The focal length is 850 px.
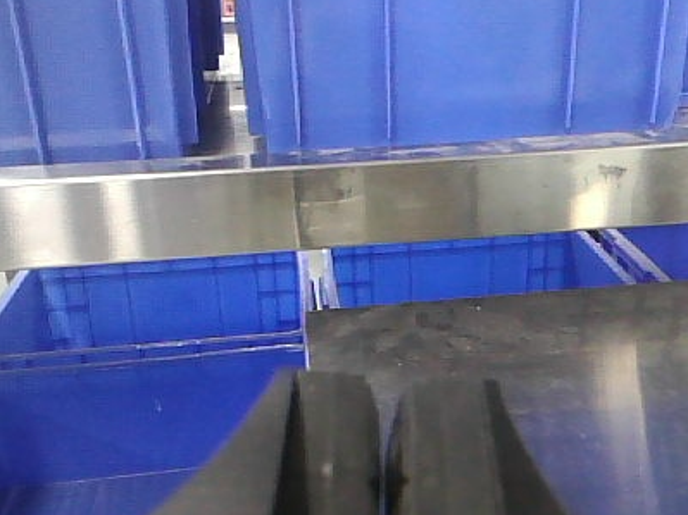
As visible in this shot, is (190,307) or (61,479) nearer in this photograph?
(61,479)

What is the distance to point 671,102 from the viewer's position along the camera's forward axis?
0.628 meters

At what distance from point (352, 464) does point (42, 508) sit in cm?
102.3

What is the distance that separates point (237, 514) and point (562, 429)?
0.402 m

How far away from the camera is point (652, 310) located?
553mm

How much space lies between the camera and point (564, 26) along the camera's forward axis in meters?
0.598

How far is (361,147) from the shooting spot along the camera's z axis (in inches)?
23.94

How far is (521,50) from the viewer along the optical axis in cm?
59.9

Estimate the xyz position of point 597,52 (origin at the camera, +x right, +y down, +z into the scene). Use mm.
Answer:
(183, -148, 610)

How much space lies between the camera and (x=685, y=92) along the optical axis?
66.7 cm

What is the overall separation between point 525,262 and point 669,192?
68.6cm

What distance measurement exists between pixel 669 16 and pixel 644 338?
0.246 metres

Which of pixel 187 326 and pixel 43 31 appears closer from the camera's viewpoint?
pixel 43 31

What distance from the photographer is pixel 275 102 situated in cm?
59.7

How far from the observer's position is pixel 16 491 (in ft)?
3.449

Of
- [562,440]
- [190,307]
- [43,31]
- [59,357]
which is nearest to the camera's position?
[562,440]

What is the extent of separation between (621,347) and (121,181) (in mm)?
330

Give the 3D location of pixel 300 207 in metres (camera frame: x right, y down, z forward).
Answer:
(-0.028, -0.033, 0.562)

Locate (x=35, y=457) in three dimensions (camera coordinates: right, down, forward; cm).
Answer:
(-37.1, 24.1, 104.5)

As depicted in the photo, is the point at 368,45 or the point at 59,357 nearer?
the point at 368,45

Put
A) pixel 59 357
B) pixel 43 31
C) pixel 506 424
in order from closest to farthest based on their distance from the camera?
1. pixel 506 424
2. pixel 43 31
3. pixel 59 357

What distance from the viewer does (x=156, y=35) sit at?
0.573 m
